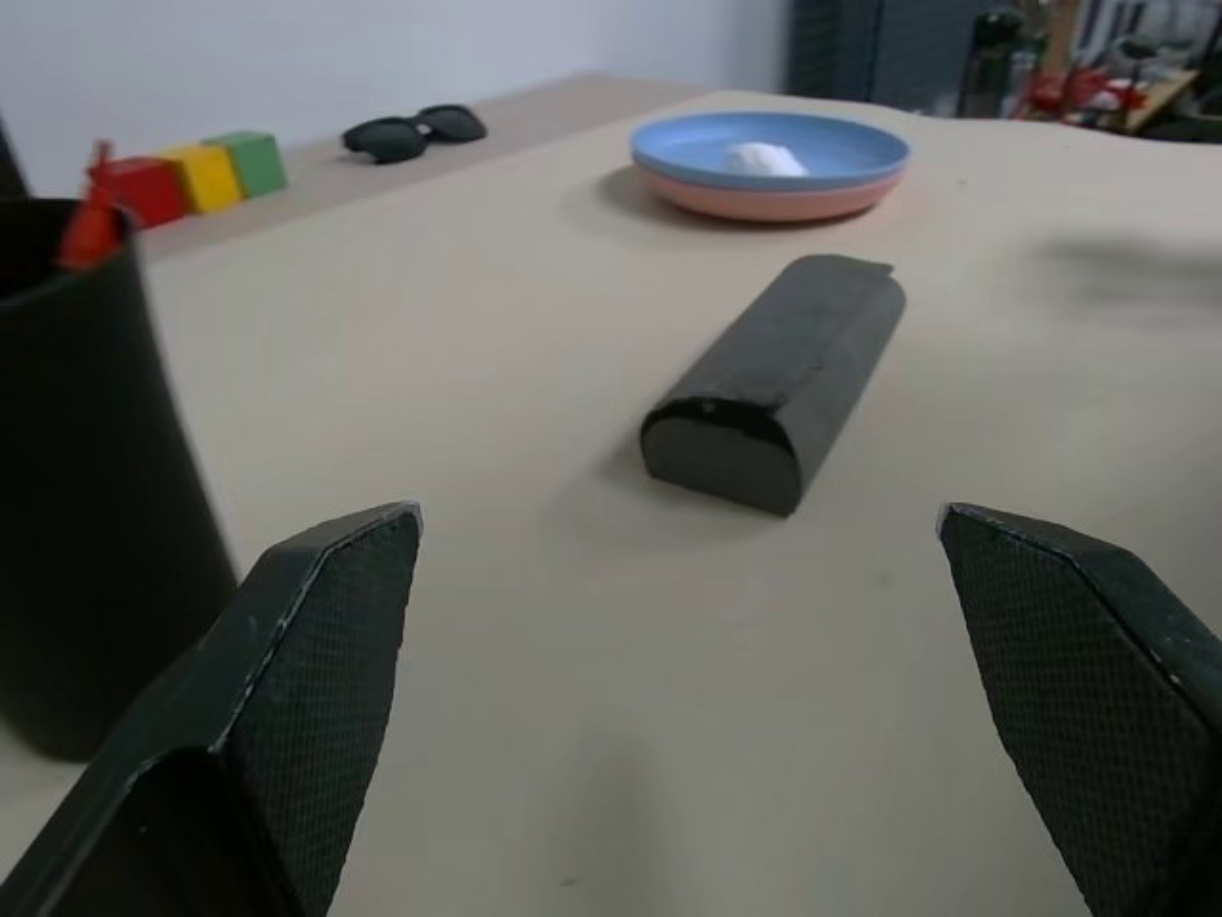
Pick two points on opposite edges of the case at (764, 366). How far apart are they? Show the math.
Real size ≈ 5.7 cm
Edge pixels: (716, 339), (848, 415)
Size in the image = √((848 - 716)² + (415 - 339)²) = 152 px
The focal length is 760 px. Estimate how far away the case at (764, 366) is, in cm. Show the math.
Depth = focal length × real size / size in the image = 760 × 5.7 / 152 = 28.5 cm
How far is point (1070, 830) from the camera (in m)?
0.07
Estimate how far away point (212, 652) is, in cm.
6.3
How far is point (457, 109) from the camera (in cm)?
70.7
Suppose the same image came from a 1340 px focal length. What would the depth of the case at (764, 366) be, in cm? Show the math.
Depth = focal length × real size / size in the image = 1340 × 5.7 / 152 = 50.2 cm
